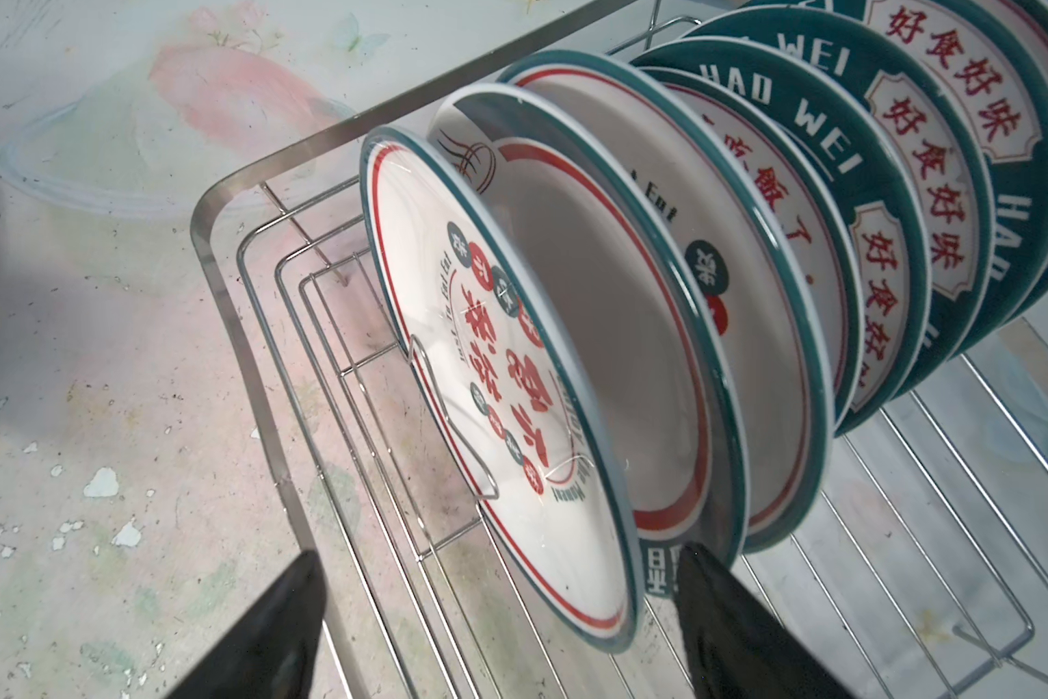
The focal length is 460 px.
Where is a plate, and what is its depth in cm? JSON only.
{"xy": [486, 341], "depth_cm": 16.5}
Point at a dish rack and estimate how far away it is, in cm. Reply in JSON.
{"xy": [937, 600], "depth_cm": 27.9}
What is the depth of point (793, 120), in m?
0.16
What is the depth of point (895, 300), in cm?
16.0
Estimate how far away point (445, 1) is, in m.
0.38
